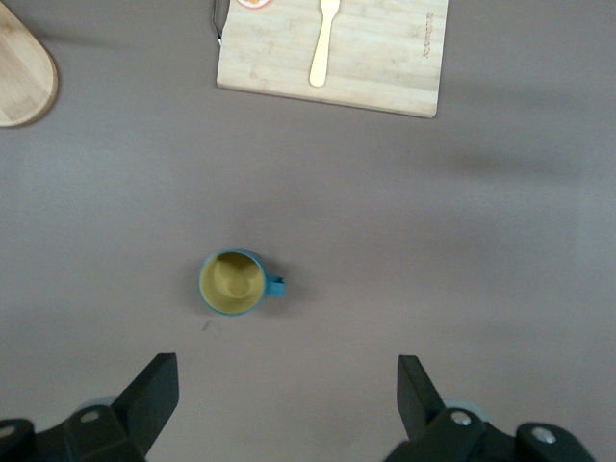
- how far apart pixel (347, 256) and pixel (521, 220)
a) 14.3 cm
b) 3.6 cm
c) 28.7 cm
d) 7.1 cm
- c)
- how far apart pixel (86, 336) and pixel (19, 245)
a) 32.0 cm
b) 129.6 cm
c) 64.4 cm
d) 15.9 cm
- d)
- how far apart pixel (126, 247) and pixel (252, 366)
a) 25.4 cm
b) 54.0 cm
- a)
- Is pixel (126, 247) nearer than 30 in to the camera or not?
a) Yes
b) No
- a)
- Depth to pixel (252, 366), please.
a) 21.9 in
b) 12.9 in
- a)
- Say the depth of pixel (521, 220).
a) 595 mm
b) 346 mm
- a)
